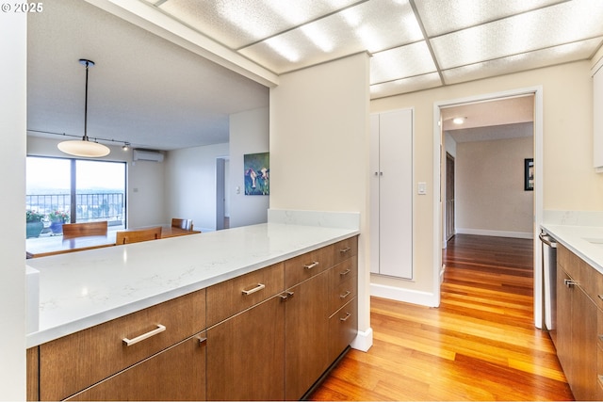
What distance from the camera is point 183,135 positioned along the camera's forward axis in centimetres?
564

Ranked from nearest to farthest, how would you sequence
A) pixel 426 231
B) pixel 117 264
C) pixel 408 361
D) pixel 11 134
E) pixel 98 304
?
1. pixel 11 134
2. pixel 98 304
3. pixel 117 264
4. pixel 408 361
5. pixel 426 231

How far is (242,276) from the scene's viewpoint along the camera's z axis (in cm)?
113

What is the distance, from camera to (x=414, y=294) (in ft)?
9.78

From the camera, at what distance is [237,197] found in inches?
145

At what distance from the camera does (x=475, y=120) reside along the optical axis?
13.6ft

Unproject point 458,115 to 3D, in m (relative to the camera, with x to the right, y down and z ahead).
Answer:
(1.94, -1.06, 3.62)

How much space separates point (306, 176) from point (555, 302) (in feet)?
6.44

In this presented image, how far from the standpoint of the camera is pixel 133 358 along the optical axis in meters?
0.79

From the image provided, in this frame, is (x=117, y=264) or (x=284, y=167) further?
(x=284, y=167)

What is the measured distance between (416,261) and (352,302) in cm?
123

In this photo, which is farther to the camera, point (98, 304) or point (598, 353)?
point (598, 353)

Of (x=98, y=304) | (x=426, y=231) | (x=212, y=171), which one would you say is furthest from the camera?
(x=212, y=171)

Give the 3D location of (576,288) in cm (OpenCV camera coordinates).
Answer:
(135, 43, 144)

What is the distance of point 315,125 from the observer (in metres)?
2.35

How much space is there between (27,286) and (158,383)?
458 mm

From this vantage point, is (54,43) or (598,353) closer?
(598,353)

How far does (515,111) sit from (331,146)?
8.64ft

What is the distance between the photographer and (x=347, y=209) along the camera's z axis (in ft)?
7.22

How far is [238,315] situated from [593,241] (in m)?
2.14

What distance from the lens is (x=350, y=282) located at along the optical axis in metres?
2.05

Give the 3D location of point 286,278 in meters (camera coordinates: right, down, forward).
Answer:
(-0.07, 0.36, 1.38)

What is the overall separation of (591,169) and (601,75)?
2.24 feet
